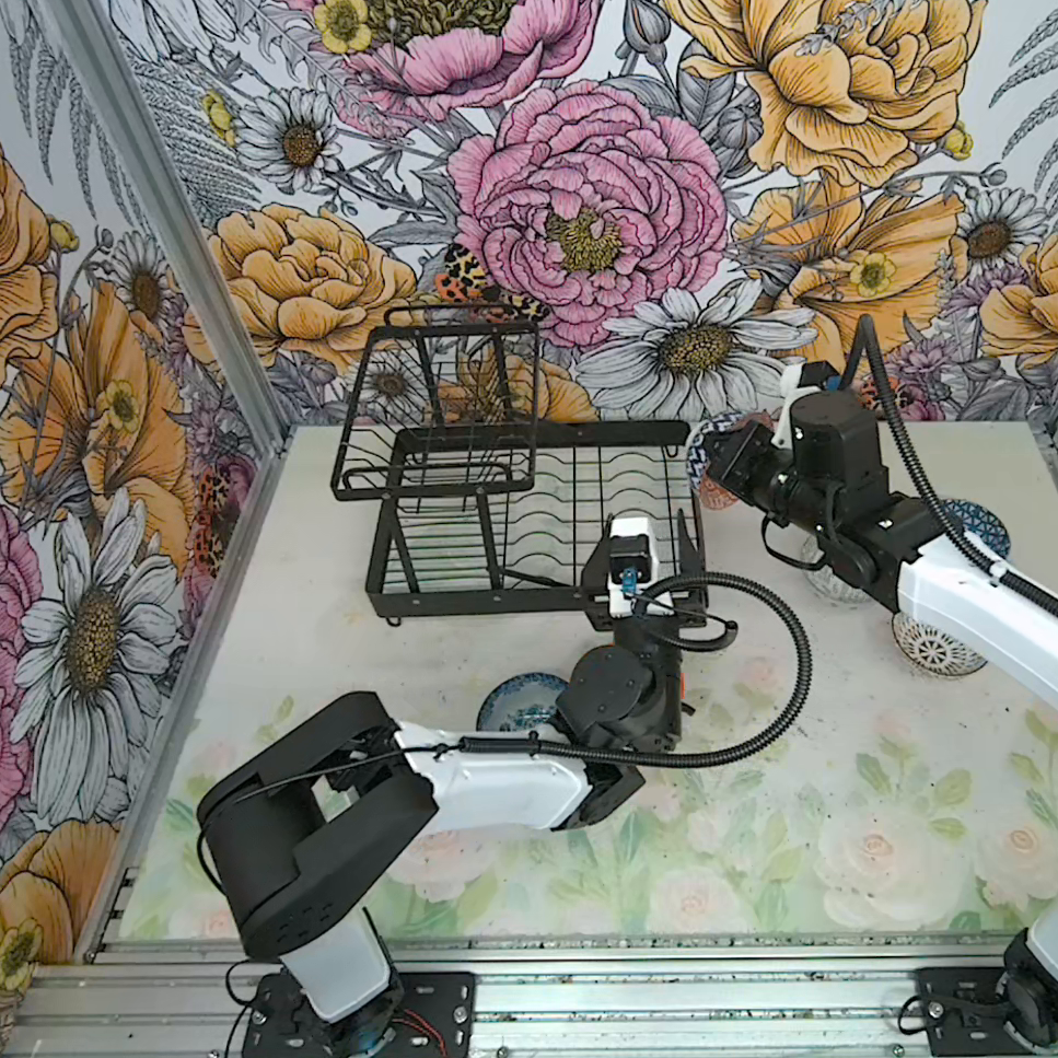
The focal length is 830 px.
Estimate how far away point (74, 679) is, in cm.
83.4
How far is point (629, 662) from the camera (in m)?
0.602
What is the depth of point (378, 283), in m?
1.086
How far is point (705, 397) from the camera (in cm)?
123.9
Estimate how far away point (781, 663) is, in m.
0.990
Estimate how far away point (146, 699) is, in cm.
95.3
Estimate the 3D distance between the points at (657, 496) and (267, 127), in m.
0.630
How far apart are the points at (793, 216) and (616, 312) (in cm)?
25.9
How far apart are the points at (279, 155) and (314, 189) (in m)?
0.051
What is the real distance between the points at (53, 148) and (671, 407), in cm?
78.8
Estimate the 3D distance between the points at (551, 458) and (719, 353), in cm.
27.9
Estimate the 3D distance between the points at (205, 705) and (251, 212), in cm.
58.7
